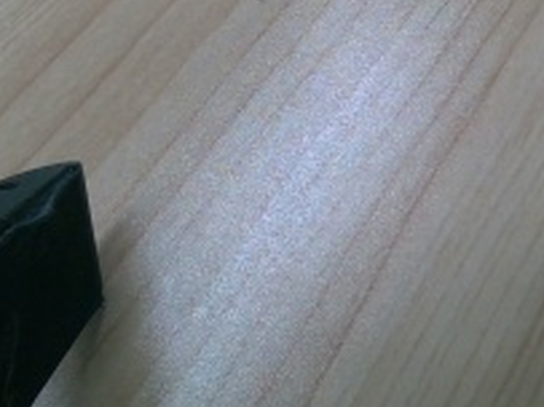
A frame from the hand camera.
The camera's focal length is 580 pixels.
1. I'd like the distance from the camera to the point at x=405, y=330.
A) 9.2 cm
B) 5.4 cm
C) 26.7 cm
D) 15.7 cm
A)
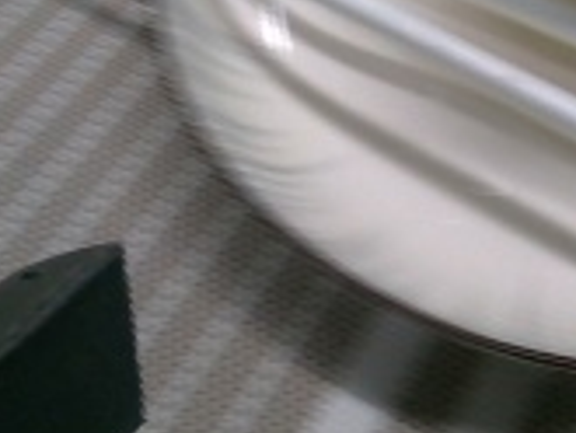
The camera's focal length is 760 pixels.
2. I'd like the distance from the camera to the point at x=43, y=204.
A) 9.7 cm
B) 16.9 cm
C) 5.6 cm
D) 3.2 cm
B)
